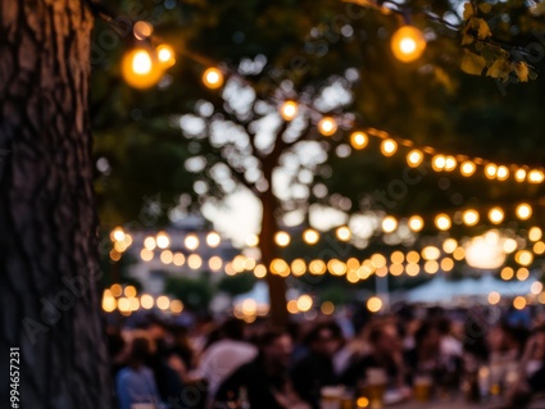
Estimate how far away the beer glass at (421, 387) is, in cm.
799.6
